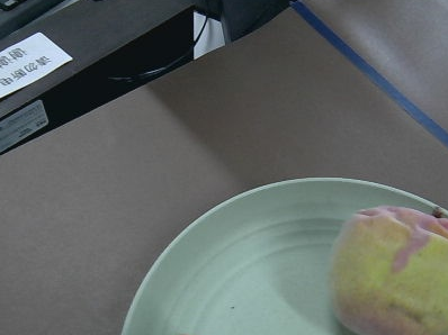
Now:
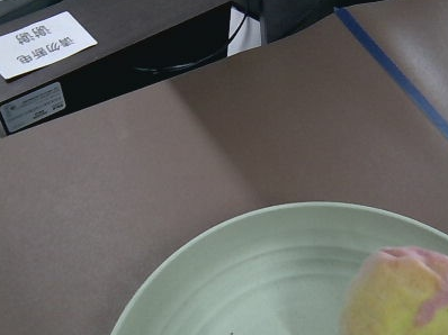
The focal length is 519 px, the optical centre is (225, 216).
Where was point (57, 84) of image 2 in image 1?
[39, 102]
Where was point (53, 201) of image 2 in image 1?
[53, 209]
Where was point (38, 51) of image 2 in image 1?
[18, 72]
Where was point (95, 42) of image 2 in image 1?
[70, 58]
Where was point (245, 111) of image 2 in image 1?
[219, 107]
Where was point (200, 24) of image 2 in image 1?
[166, 30]
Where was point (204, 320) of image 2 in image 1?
[207, 298]
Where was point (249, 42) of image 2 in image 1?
[213, 42]
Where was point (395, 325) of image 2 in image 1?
[375, 274]
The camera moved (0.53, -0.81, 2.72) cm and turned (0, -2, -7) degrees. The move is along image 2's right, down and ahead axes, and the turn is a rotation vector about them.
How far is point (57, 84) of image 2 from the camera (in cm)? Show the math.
In image 1: (39, 102)
Lens distortion: small
Corrected for the turn = (39, 102) rotated by (0, 2, 7) degrees = (74, 83)
Disparity in x = 74 − 57 = 17 px
Pixels from centre = 74 − 225 = -151 px
Depth = (focal length × move right − pixels from centre × move ahead) / disparity = (519 × 0.53 − (-151) × 2.72) / 17 = (275.07 − (-410.72)) / 17 = 685.79 / 17 = 40.3 cm
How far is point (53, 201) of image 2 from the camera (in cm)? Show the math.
In image 1: (53, 209)
Lens distortion: small
Corrected for the turn = (53, 209) rotated by (0, 2, 7) degrees = (75, 189)
Disparity in x = 75 − 53 = 22 px
Pixels from centre = 75 − 225 = -150 px
Depth = (focal length × move right − pixels from centre × move ahead) / disparity = (519 × 0.53 − (-150) × 2.72) / 22 = (275.07 − (-408)) / 22 = 683.07 / 22 = 31.0 cm
